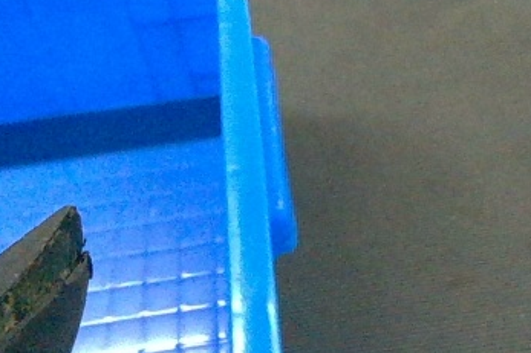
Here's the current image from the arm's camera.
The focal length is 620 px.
Question: Should the end effector go left or right so it's aligned with the box at (x=94, y=48)? Tell me briefly.
Answer: From what I can see, left.

Question: How much distance separates the camera from the box at (x=94, y=48)? Report lengths in inches. A rough figure will do. Answer in a sentence.
Answer: That's 16 inches.

